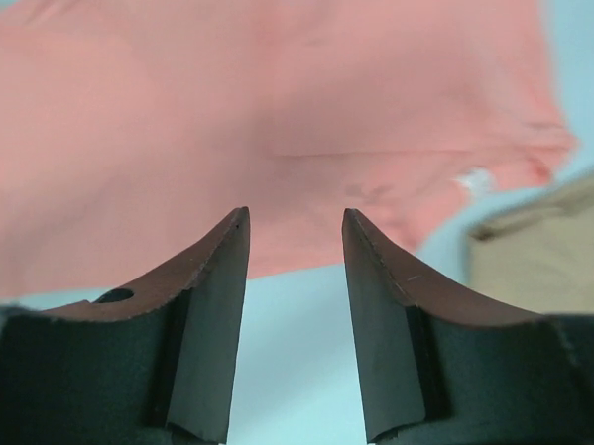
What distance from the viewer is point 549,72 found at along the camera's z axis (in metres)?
0.336

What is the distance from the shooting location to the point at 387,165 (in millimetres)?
311

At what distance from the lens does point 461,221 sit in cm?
33.8

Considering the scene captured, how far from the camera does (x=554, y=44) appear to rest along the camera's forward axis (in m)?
0.332

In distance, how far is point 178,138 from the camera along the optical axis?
269 mm

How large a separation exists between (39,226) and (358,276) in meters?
0.239

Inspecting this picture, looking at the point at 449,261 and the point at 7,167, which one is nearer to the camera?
the point at 7,167

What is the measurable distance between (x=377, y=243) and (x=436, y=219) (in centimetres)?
24.6

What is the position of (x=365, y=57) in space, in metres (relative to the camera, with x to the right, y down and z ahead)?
(0.051, -0.123, 0.289)

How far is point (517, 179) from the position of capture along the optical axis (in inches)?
13.53

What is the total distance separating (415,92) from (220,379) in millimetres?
273

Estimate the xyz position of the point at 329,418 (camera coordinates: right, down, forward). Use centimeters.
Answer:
(2.9, 17.7, 34.8)

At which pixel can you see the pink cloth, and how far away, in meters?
(270, 111), 0.281 meters

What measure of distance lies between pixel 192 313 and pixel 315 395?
0.299 metres

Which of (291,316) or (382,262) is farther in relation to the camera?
(291,316)

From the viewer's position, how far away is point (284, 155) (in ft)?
0.951

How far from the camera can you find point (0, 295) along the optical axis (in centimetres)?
26.0
